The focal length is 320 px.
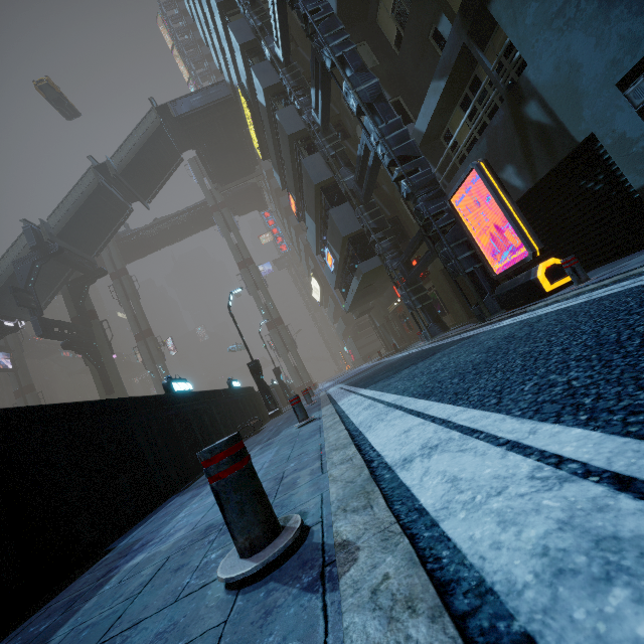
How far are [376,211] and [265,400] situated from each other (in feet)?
33.9

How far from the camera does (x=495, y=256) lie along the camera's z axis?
10.7 meters

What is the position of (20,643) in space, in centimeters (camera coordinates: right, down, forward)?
(-200, 214, 214)

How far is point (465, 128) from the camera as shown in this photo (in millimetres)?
10531

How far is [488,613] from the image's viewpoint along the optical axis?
0.78 metres

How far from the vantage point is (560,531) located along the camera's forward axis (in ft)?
2.86

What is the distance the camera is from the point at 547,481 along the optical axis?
1100 millimetres

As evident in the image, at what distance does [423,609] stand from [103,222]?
1420 inches

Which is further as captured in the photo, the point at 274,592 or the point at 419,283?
the point at 419,283

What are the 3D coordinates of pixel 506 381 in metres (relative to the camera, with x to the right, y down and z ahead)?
(1.42, 0.46, 2.47)

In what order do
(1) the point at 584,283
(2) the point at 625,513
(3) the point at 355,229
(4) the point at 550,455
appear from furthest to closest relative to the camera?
(3) the point at 355,229 > (1) the point at 584,283 > (4) the point at 550,455 > (2) the point at 625,513

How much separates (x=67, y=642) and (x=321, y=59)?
14.0m

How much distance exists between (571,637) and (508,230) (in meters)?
10.9

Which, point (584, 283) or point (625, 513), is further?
point (584, 283)

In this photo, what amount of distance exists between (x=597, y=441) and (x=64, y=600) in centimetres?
389

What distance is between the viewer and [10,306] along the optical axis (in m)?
26.7

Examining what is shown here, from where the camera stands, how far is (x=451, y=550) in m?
1.05

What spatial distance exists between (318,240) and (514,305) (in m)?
15.9

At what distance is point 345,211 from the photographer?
50.1ft

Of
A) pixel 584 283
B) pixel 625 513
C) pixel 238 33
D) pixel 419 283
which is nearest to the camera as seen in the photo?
pixel 625 513

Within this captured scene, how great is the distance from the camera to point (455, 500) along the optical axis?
51.1 inches

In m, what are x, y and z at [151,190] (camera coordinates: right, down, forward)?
(-16.40, -12.62, 30.95)

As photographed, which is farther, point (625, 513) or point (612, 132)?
point (612, 132)
